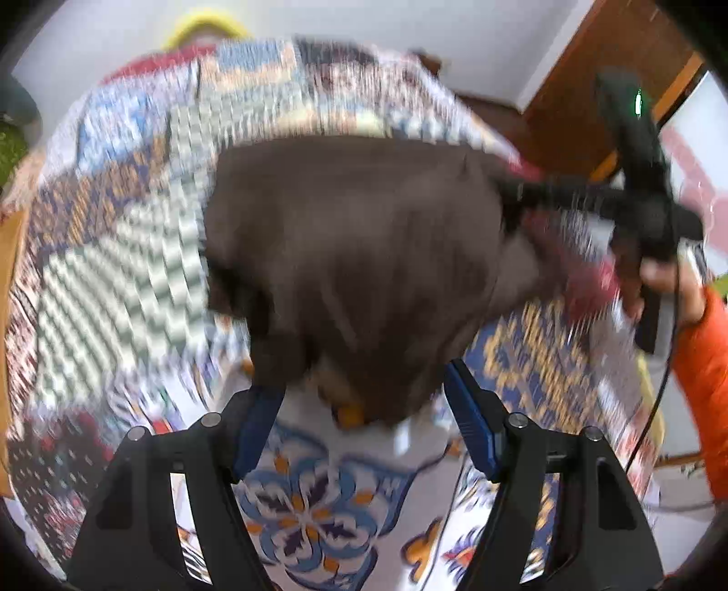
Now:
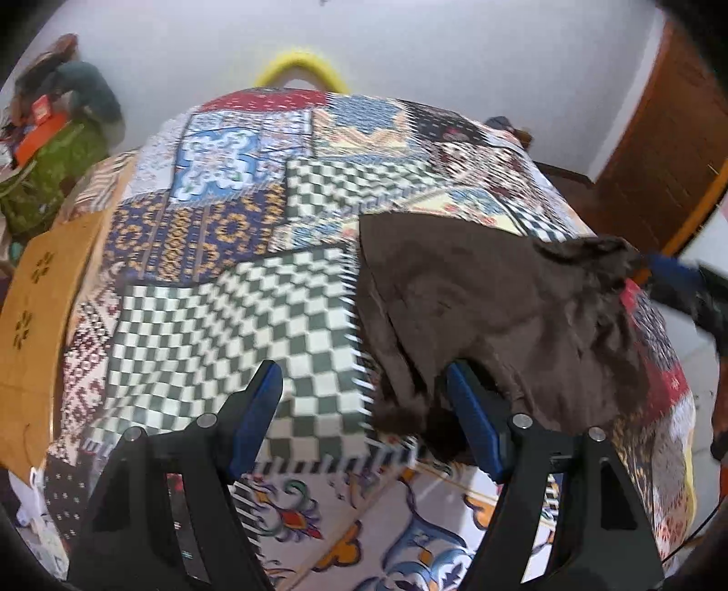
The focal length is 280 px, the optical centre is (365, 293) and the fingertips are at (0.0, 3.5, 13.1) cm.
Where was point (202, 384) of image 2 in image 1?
[108, 335]
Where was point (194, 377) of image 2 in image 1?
[97, 325]
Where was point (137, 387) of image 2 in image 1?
[59, 350]
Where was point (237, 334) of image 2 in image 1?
[131, 277]
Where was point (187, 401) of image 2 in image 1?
[96, 354]
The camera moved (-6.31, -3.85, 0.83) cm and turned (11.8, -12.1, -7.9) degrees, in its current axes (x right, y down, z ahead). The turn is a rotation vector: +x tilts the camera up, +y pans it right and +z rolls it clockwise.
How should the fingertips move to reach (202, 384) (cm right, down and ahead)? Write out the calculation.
In image 1: (108, 335)
Lens distortion: too large to triangulate
Estimated depth ≈ 19.5 cm
Right of the camera ≈ -13.5 cm
Down from the camera ≈ 7.5 cm
From the fingertips = (right, down, depth) − fingertips = (-13.5, 7.5, 19.5) − (0.0, 3.5, 13.1) = (-13.5, 4.0, 6.4) cm
Between the fingers? no
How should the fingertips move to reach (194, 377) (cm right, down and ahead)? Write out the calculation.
In image 1: (97, 325)
Lens distortion: too large to triangulate
Estimated depth ≈ 20.3 cm
Right of the camera ≈ -14.9 cm
Down from the camera ≈ 7.3 cm
From the fingertips = (right, down, depth) − fingertips = (-14.9, 7.3, 20.3) − (0.0, 3.5, 13.1) = (-14.9, 3.8, 7.2) cm
Between the fingers? no
